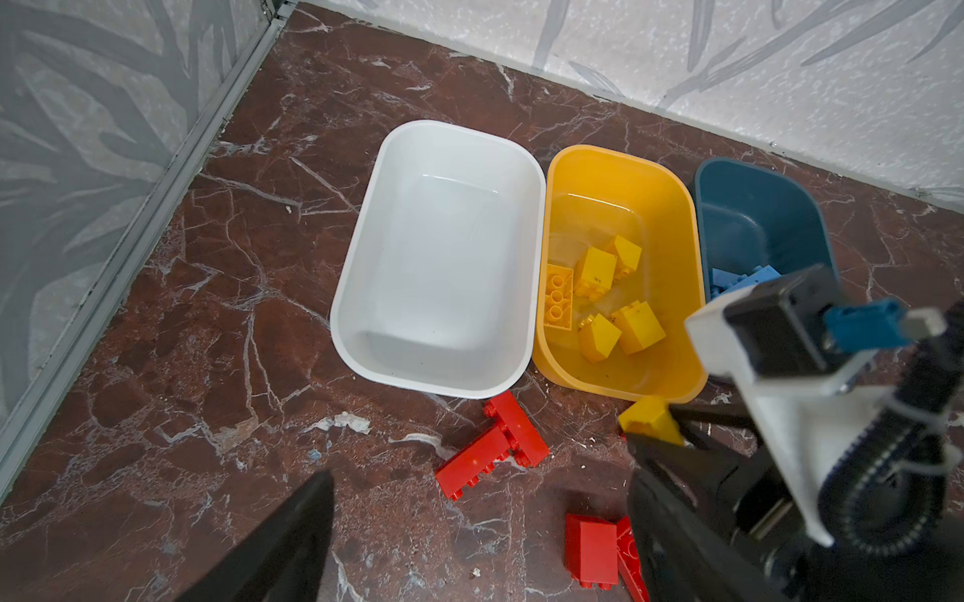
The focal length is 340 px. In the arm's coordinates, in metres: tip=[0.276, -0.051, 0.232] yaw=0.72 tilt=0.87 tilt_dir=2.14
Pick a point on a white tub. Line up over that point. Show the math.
White tub: at (443, 128)
Where the gripper would land: (433, 462)
Gap right in the image ≈ -0.008 m, after correcting for the viewing angle (in raw pixels, the point is right of the landing spot)
Gap up in the image ≈ 0.291 m
Image right, in the arm's axes = (cos(yaw), sin(yaw)) = (cos(0.72), sin(0.72)) = (0.752, 0.659)
Image up, in the arm's axes = (-sin(yaw), cos(yaw)) = (-0.659, 0.752)
Move = gap right * image right + gap up * image up = -0.008 * (0.752, 0.659) + 0.291 * (-0.659, 0.752) = (-0.198, 0.214) m
New position = tip + move = (0.276, -0.051) + (-0.198, 0.214) = (0.078, 0.163) m
Distance to move = sqrt((-0.198)^2 + 0.214^2) = 0.292 m
Lined up already (within 0.02 m)? 0.292 >= 0.02, so no
